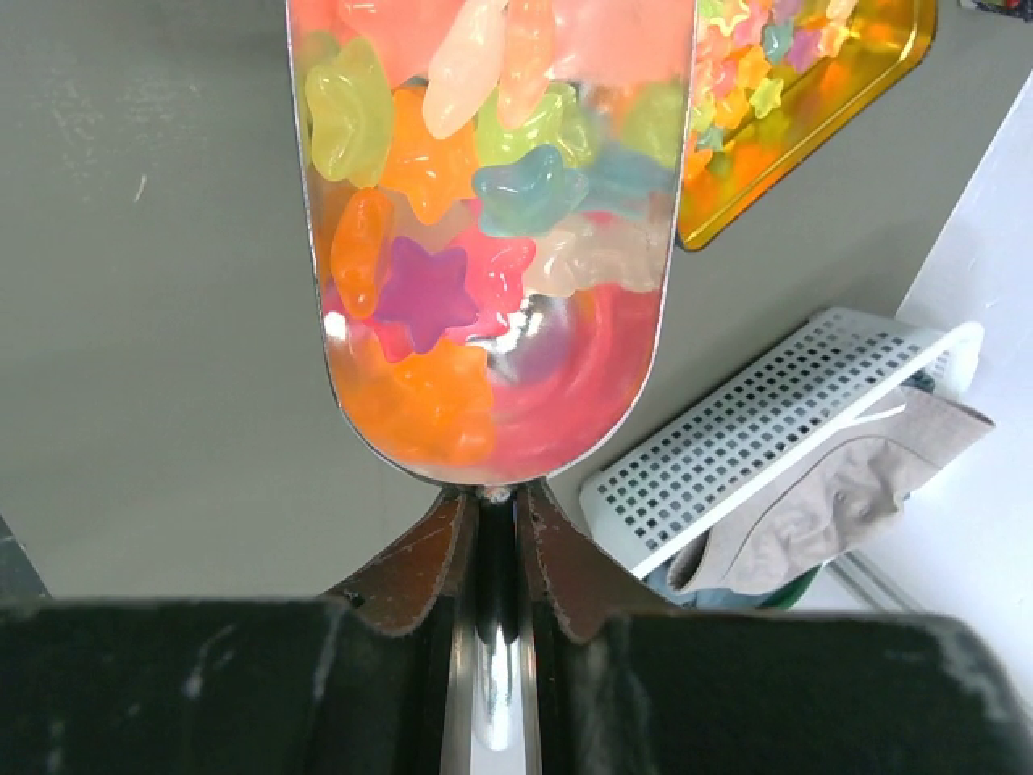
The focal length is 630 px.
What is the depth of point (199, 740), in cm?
3.0
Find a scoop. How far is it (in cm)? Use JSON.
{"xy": [493, 201], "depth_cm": 10.7}
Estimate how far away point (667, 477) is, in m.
0.471
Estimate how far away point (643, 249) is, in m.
0.110
